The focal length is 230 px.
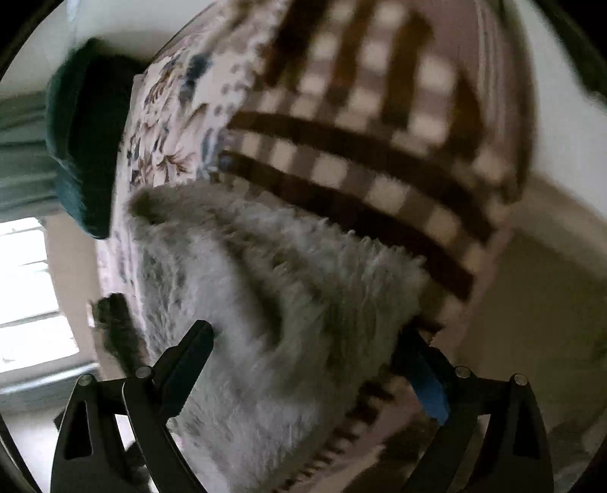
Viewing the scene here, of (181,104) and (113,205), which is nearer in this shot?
(181,104)

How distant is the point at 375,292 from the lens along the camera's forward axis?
0.345ft

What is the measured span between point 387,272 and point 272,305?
2.25 inches

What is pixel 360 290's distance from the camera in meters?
0.106

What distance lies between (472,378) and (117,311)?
31.31 inches

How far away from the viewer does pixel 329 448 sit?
13.9cm

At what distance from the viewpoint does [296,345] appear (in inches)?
3.98

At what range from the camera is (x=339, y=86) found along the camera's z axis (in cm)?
12.3

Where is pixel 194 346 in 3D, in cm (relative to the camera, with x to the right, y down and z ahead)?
(-4.9, 4.1, 9.5)

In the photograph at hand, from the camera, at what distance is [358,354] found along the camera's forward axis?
0.108 meters

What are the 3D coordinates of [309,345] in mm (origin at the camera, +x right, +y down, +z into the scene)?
(4, 40, 101)

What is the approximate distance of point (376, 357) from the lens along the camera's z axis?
109 mm

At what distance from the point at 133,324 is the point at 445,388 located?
76.2 cm

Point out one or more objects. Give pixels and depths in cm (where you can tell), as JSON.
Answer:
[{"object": "bright window", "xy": [30, 296]}, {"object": "dark green cushion", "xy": [87, 152]}, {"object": "pants", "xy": [273, 303], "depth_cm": 11.2}]

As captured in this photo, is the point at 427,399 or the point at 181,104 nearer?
the point at 427,399

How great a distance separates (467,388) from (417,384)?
0.030m

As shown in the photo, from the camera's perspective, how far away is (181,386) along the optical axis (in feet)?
0.251

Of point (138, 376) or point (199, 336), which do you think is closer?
point (138, 376)
